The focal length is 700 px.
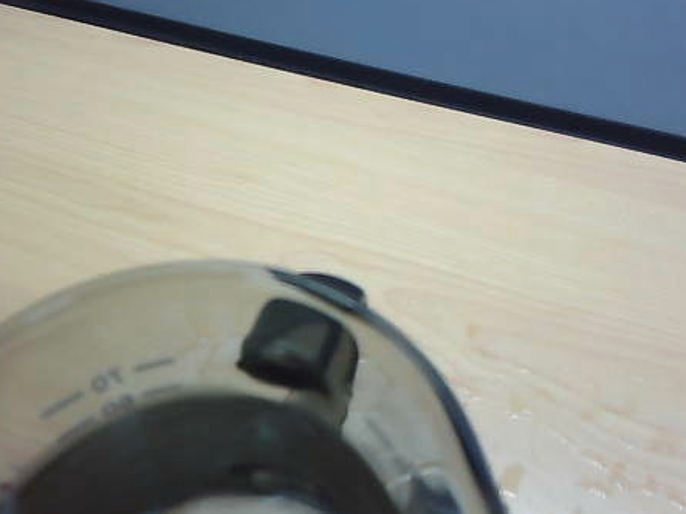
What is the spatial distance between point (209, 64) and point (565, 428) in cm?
38.4

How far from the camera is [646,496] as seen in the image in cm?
32.5

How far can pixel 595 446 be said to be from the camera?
34.1cm

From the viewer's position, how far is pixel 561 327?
388mm

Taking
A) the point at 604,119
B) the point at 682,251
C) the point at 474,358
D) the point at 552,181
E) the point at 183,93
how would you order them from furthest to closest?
the point at 604,119 → the point at 183,93 → the point at 552,181 → the point at 682,251 → the point at 474,358

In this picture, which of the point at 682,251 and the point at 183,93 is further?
the point at 183,93

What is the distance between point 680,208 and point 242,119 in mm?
296

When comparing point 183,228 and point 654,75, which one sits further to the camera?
point 654,75

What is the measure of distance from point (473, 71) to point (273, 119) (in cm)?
118.1

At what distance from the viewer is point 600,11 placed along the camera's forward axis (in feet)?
4.536

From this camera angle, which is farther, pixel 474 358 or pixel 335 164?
pixel 335 164

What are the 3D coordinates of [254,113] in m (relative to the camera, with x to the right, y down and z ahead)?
(-0.065, -0.107, 0.516)

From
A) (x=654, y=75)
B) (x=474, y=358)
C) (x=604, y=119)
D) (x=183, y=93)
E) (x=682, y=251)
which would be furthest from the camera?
(x=604, y=119)

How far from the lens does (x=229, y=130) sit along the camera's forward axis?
0.500m

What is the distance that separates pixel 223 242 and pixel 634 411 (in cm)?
23.7

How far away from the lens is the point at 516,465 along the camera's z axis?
1.089ft

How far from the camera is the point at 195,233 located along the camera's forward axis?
42.8cm

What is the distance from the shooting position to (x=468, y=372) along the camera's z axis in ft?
1.200

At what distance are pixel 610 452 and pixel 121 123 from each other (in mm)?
379

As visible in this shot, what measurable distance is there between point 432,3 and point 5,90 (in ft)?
3.828

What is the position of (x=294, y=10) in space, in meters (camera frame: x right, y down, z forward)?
(-0.116, -0.601, 1.686)

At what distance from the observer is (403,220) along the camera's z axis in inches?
17.34

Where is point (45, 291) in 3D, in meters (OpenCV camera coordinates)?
(-0.169, 0.020, 0.392)
